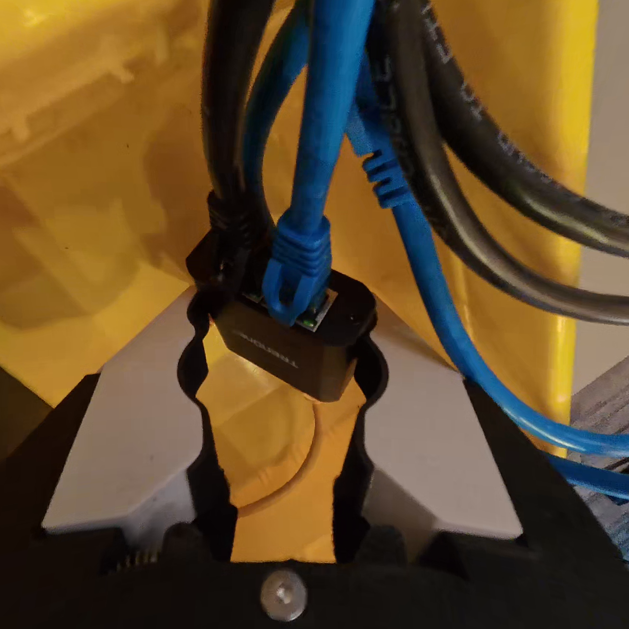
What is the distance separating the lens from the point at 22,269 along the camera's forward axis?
123 mm

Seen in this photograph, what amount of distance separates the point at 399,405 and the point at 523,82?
0.064m

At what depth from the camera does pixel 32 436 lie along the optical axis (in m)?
0.069

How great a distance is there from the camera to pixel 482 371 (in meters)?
0.094

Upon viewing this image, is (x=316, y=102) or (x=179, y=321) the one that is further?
(x=179, y=321)

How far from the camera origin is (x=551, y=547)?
0.199 ft

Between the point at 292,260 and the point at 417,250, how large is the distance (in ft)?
0.086

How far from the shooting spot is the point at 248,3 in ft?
0.159

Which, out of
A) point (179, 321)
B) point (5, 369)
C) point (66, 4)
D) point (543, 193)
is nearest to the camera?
point (66, 4)

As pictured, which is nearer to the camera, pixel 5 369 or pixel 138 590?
pixel 138 590

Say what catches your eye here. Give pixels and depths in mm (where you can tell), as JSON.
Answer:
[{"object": "small black switch", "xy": [295, 343], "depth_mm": 109}, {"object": "black cord", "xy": [230, 224]}, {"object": "yellow bin", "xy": [22, 94], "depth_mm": 53}, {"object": "blue cord", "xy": [300, 258]}]

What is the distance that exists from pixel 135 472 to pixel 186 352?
3.6 centimetres

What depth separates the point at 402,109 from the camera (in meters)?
0.057

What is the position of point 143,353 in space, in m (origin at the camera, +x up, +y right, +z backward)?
(-0.010, -0.044, -0.094)

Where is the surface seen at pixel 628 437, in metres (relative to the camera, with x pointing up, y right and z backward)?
(-0.032, 0.079, -0.104)

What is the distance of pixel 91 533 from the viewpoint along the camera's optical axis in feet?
0.183

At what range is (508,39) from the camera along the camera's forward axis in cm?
7.0

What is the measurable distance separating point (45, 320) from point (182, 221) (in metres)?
0.062
